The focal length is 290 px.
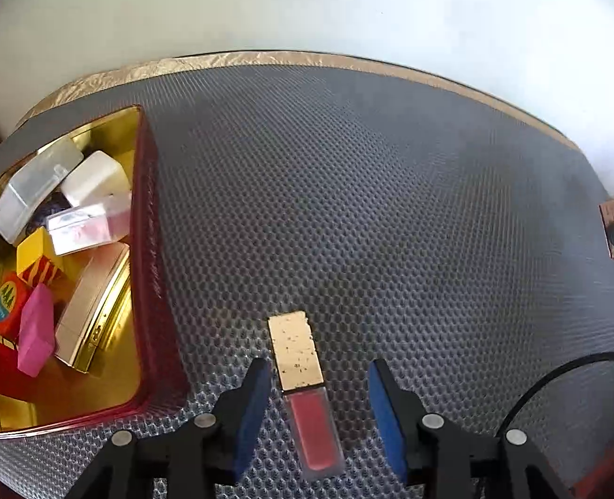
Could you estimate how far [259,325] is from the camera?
129mm

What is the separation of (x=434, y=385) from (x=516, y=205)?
18.2cm

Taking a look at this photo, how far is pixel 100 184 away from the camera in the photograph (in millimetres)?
141

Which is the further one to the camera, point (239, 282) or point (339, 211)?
point (339, 211)

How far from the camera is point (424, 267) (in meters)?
0.157

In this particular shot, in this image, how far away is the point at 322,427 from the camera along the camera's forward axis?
0.100 m

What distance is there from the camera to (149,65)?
0.303 metres

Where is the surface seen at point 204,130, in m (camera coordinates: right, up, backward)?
(-0.079, 0.094, -0.204)

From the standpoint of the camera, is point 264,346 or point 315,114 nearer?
point 264,346

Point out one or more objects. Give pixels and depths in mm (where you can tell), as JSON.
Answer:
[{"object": "red tin", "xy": [152, 265]}, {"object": "black cable", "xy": [579, 362]}, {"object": "lip gloss tube", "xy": [305, 387], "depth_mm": 109}]

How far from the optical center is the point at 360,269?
0.151 meters

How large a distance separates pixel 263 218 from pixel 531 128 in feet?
1.451

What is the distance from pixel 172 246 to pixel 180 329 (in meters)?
0.046

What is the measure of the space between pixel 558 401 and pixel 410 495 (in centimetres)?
12.4

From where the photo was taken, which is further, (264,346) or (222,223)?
(222,223)

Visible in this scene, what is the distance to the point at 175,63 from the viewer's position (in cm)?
31.2

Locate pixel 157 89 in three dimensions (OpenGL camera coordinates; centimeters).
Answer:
(-15.9, 17.5, -24.7)

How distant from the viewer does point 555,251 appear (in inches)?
7.30
